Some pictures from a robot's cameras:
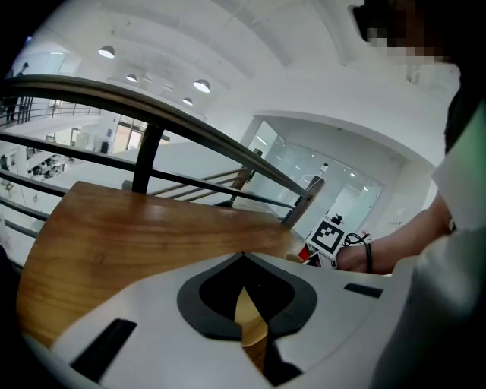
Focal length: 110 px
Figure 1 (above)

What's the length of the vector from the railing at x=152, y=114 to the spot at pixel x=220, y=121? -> 4.60 m
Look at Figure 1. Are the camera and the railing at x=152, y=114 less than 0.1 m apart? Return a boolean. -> false
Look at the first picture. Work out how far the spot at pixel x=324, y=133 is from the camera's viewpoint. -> 2.67 m
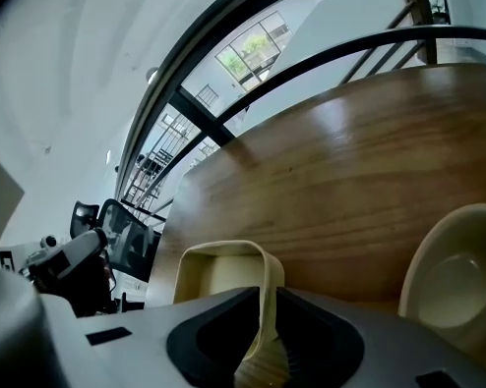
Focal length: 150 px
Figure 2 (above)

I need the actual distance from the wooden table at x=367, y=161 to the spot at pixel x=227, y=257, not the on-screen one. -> 0.22 m
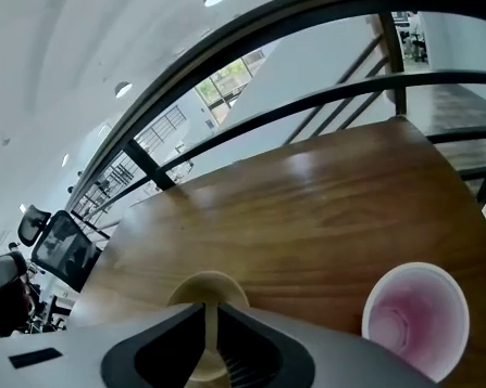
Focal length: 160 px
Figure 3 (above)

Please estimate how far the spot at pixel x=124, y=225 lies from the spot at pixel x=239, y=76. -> 7.13 m
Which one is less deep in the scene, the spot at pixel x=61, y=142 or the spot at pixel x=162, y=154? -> the spot at pixel x=61, y=142
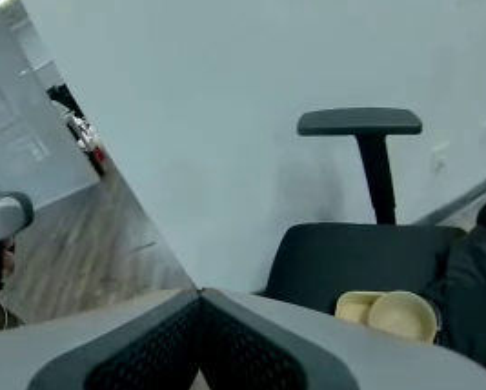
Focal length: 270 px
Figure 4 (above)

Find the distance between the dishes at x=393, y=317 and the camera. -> 0.47 m
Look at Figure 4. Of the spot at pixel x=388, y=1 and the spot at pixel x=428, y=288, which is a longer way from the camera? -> the spot at pixel x=388, y=1
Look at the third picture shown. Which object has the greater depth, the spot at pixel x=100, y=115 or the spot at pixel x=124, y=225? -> the spot at pixel x=100, y=115
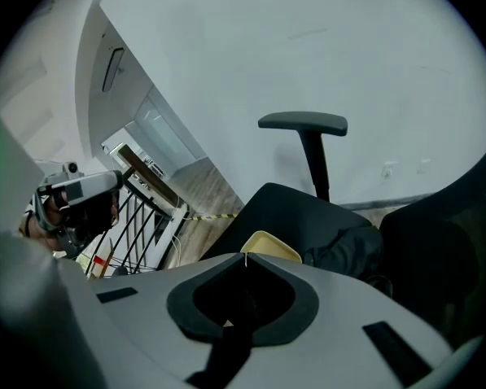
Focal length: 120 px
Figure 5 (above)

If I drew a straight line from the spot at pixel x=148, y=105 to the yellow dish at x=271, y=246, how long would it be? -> 4.26 m
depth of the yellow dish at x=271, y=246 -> 0.37 m
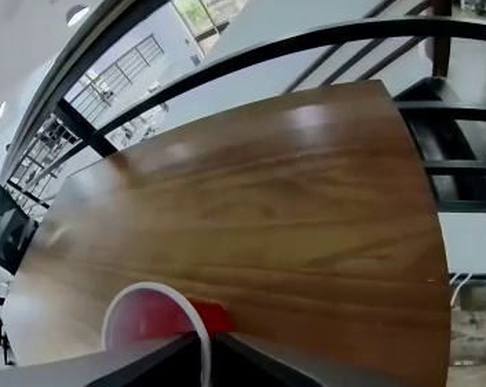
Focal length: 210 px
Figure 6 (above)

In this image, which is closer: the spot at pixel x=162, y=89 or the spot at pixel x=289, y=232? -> the spot at pixel x=289, y=232
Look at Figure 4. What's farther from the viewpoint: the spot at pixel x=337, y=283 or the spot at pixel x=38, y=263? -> the spot at pixel x=38, y=263
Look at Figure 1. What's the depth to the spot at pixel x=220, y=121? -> 3.94 m
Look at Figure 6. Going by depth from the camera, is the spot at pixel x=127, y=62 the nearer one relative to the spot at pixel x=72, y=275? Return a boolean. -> false
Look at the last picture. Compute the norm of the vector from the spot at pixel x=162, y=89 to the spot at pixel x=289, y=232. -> 0.46 m
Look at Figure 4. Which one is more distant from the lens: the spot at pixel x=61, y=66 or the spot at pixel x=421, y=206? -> the spot at pixel x=421, y=206
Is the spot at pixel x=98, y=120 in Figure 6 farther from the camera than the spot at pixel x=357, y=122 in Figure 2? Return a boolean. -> true
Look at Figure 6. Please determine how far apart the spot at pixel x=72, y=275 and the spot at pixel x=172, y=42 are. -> 8.05 m
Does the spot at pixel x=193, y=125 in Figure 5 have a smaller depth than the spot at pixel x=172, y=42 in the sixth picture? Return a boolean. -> true
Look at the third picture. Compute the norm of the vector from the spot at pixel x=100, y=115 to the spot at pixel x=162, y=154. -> 2.71 m
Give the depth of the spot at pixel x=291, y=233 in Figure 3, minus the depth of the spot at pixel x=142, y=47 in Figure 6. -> -5.43 m
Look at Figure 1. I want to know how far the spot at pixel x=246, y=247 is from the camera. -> 0.38 m
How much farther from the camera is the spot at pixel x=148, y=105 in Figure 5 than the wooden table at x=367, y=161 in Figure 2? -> 2.28 m
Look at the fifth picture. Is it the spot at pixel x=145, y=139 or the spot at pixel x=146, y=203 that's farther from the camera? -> the spot at pixel x=145, y=139
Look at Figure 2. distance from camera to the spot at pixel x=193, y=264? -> 0.20 m
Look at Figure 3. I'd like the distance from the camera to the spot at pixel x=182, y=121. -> 6.69 m
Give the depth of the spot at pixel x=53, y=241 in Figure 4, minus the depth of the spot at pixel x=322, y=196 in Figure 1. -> -0.75 m
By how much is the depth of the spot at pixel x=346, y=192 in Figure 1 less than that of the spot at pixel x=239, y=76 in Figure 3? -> 2.82 m
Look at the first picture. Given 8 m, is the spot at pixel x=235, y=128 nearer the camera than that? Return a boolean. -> true
